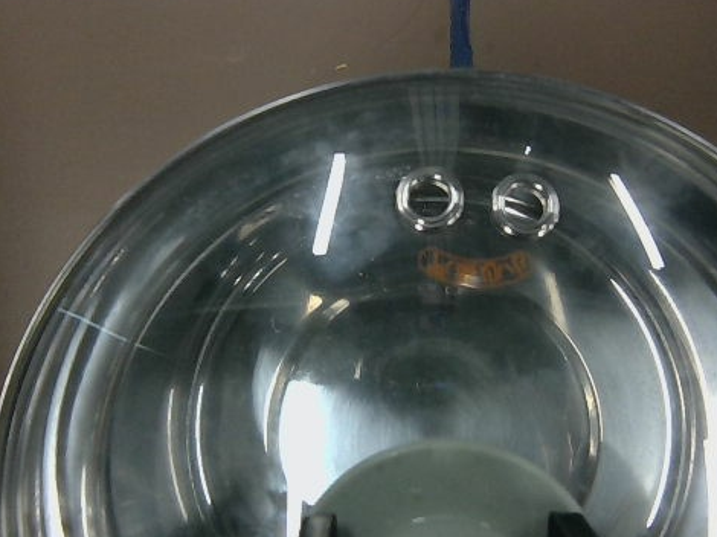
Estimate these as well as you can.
How far does the spot at pixel (501, 359) lie from the point of view of this shot?
Answer:
284 millimeters
Let me know the depth of the spot at pixel (406, 507).
Answer:
148 millimeters
depth from camera for the spot at pixel (673, 488)
Answer:
255 millimeters
whats closer to the camera the spot at pixel (67, 167) or the spot at pixel (118, 394)
Answer:
the spot at pixel (118, 394)
Judge whether the spot at pixel (543, 60) lies more than 600 millimeters away from the camera. (Y/N)
Answer:
N
